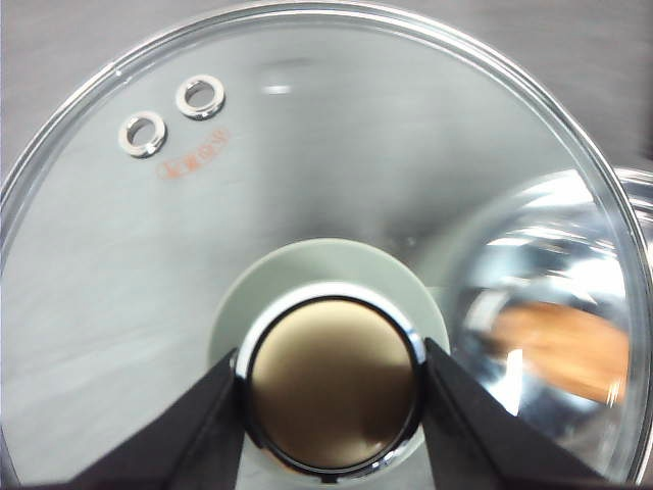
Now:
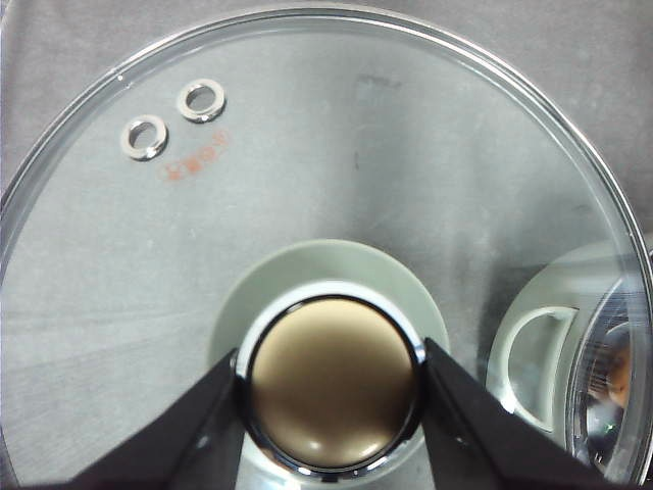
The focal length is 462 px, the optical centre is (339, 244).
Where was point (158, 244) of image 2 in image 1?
[40, 295]
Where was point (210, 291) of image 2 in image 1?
[101, 333]
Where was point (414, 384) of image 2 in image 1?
on the gripper
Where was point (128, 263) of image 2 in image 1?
[12, 321]
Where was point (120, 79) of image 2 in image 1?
moved
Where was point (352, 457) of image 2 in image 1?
moved
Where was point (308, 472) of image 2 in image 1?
moved
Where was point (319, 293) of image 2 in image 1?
moved
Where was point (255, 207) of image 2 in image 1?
[135, 240]
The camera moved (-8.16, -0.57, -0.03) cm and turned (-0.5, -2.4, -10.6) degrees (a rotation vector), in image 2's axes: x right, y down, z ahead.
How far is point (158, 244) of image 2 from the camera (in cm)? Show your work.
Same point in image 1: (40, 295)
Lens distortion: small
With the camera's turn undone = (40, 295) rotated by (0.5, 2.4, 10.6) degrees = (63, 237)
Disparity in x = 63 - 158 = -95 px
Pixels from centre = 63 - 339 = -276 px
Depth = (focal length * move right - pixels from centre * move ahead) / disparity = (462 * (-8.16) - (-276) * (-0.03)) / (-95) = (-3769.92 - 8.28) / (-95) = -3778.2 / (-95) = 39.8 cm
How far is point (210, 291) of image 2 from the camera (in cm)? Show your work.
Same point in image 1: (101, 333)
Lens distortion: small
With the camera's turn undone = (101, 333) rotated by (0.5, 2.4, 10.6) degrees = (114, 285)
Disparity in x = 114 - 210 = -96 px
Pixels from centre = 114 - 339 = -225 px
Depth = (focal length * move right - pixels from centre * move ahead) / disparity = (462 * (-8.16) - (-225) * (-0.03)) / (-96) = (-3769.92 - 6.75) / (-96) = -3776.67 / (-96) = 39.3 cm
